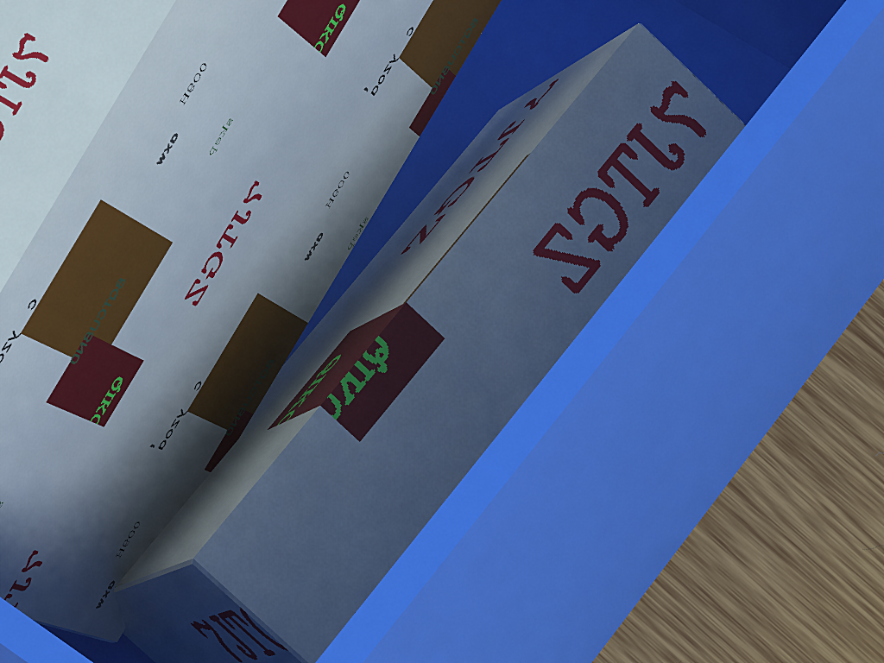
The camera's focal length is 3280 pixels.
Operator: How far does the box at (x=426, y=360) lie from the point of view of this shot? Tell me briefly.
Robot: Its depth is about 743 mm.
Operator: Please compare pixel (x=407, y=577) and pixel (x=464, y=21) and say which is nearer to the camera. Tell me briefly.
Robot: Pixel (x=407, y=577) is closer to the camera.
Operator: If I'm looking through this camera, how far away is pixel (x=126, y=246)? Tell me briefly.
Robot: Roughly 689 mm.
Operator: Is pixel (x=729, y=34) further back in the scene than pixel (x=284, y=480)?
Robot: Yes.
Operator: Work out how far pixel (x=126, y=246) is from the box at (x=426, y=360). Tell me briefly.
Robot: ~86 mm
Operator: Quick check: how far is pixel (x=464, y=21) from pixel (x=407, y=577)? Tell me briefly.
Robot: Roughly 192 mm.
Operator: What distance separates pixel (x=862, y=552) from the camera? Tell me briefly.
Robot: Close to 821 mm.
